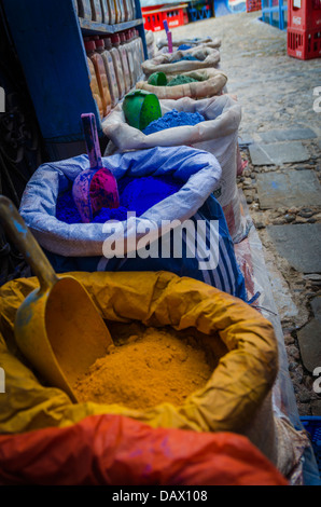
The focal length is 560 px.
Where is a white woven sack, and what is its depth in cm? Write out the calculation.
Pixel: (198, 138)
Edge pixels: (119, 105), (250, 224)
Size in pixels = sqrt((250 - 119)^2 + (224 - 105)^2) = 177 px
Actual size: about 58.8 cm
Distance = focal length * actual size / size in pixels = 560 * 58.8 / 177 = 186.0 cm
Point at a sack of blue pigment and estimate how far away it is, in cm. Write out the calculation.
Pixel: (140, 220)
Edge pixels: (22, 203), (226, 229)
Size in pixels = sqrt((226 - 22)^2 + (229 - 203)^2) = 206 px
Actual size: about 53.0 cm
Distance = focal length * actual size / size in pixels = 560 * 53.0 / 206 = 144.1 cm
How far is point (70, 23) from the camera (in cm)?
171.8
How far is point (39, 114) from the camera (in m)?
1.831
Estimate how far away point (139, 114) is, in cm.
199.7
